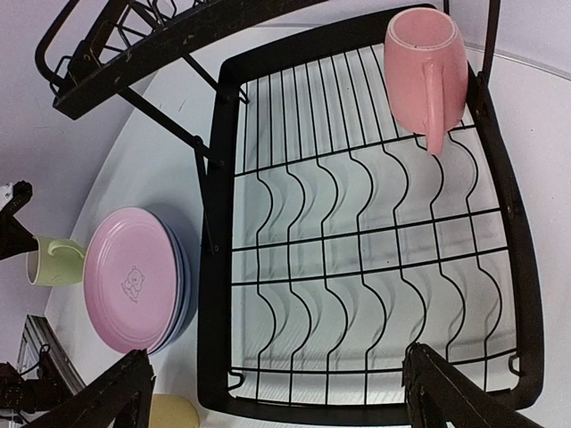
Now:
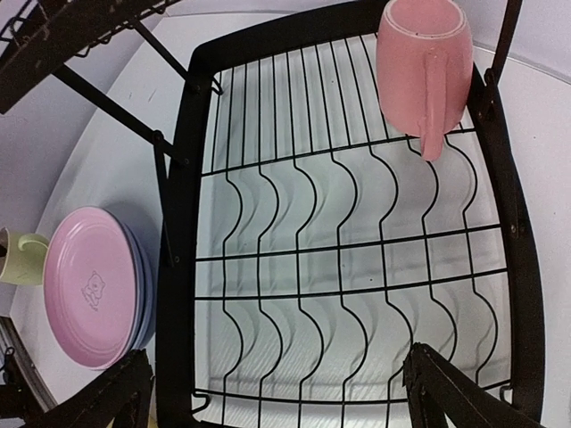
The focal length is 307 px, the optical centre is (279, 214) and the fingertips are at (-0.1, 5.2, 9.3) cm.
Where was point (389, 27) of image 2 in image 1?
[392, 41]
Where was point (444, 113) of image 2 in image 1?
[443, 113]
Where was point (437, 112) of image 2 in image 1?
[437, 113]
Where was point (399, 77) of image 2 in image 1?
[403, 84]
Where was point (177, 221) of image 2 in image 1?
[216, 215]
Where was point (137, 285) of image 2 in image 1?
[178, 276]
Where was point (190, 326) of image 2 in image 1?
[227, 310]
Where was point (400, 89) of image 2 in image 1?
[405, 94]
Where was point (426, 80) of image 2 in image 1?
[426, 86]
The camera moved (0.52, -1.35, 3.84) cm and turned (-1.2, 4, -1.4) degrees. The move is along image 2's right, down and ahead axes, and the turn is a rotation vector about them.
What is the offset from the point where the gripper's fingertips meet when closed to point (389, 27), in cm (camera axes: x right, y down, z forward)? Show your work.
Match in image 1: (392, 41)
Lens distortion: too large to triangulate
Depth ~ 16.9 cm
Right of the camera ~ 7.3 cm
Down from the camera ~ -12.5 cm
Offset = (right, down, depth) - fingertips = (7.3, -12.5, 16.9) - (-0.1, 5.2, 9.3) = (7.4, -17.7, 7.6) cm
Between the fingers? no
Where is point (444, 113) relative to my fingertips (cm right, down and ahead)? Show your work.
Match in image 1: (443, 113)
Lens distortion: too large to triangulate
Depth ~ 18.0 cm
Right of the camera ~ 11.2 cm
Down from the camera ~ -6.9 cm
Offset = (right, down, depth) - fingertips = (11.2, -6.9, 18.0) - (-0.1, 5.2, 9.3) = (11.3, -12.1, 8.7) cm
Between the fingers? no
